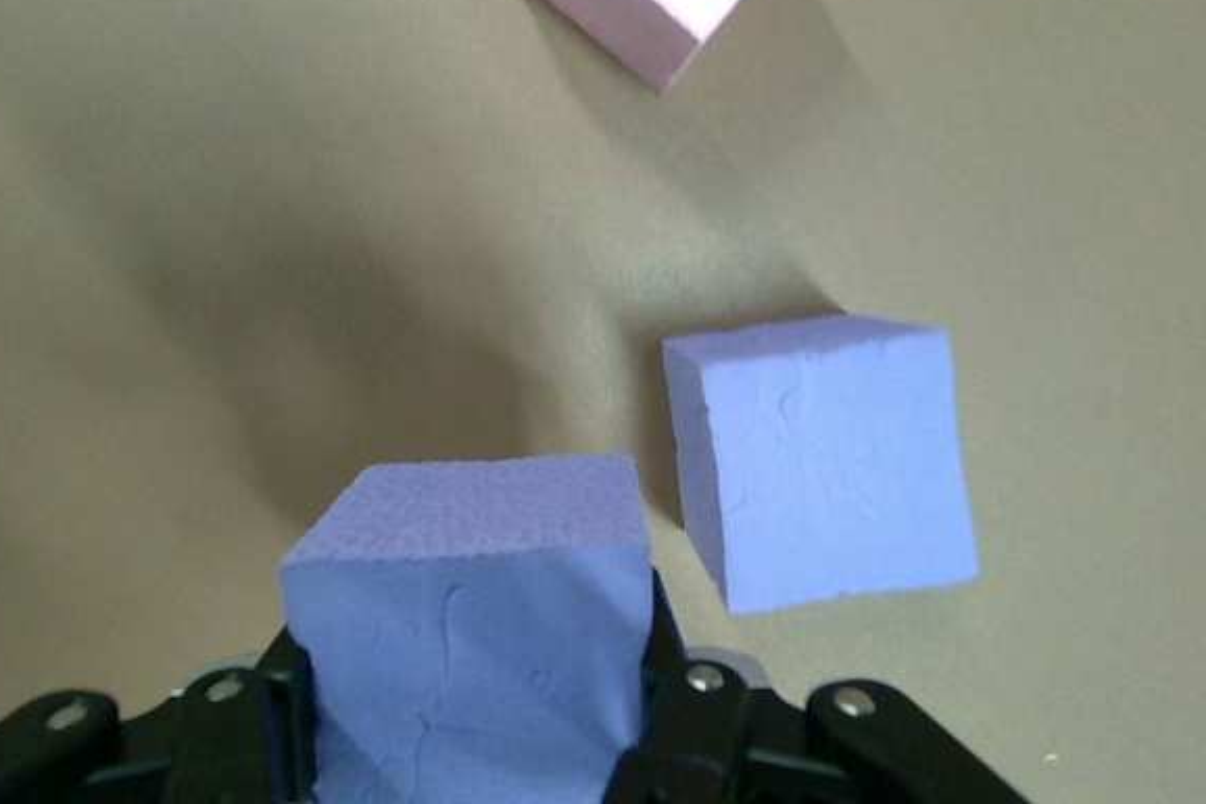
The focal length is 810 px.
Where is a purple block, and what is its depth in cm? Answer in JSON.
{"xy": [466, 600], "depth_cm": 12.1}
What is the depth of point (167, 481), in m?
0.24
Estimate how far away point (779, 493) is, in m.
0.19
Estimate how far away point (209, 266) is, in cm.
23.8
